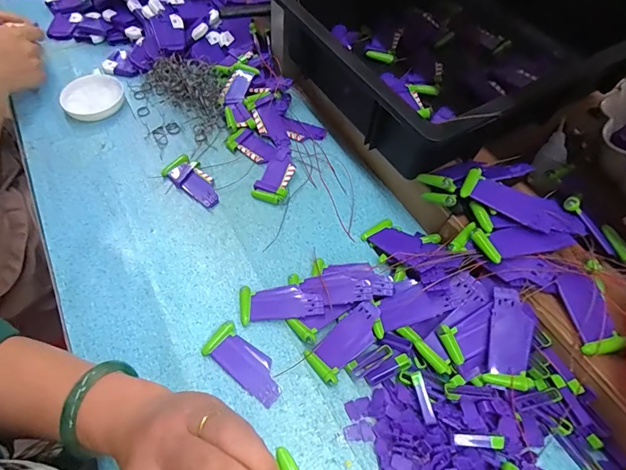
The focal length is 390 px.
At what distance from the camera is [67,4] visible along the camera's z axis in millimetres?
707

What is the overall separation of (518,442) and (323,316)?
207 mm

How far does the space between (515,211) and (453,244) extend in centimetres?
6.8

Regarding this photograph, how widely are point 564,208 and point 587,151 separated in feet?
0.453

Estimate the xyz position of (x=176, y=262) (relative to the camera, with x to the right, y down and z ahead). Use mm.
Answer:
(-163, 32, 450)

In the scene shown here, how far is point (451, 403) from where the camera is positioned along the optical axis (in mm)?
374

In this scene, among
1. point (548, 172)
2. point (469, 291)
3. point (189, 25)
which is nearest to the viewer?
point (469, 291)

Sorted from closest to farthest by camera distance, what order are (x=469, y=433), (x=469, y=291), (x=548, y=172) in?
1. (x=469, y=433)
2. (x=469, y=291)
3. (x=548, y=172)

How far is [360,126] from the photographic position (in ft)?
1.539

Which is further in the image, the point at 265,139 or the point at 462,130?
the point at 265,139

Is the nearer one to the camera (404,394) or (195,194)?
(404,394)

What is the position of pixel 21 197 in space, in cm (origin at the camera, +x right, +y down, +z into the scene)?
(-50.2, -6.4, 62.4)

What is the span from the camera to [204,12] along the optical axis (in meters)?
0.664

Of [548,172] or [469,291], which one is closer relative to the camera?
[469,291]

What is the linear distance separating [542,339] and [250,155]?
1.316ft

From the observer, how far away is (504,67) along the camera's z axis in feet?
1.899

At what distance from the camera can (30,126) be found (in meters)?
0.552

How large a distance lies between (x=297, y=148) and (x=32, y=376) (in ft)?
1.334

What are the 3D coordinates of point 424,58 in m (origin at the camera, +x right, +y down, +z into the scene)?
(0.154, -0.248, 0.562)

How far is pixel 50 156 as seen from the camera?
0.527m

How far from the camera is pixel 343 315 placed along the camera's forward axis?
0.416 meters

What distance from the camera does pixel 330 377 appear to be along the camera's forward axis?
0.385m

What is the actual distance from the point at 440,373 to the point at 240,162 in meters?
0.357
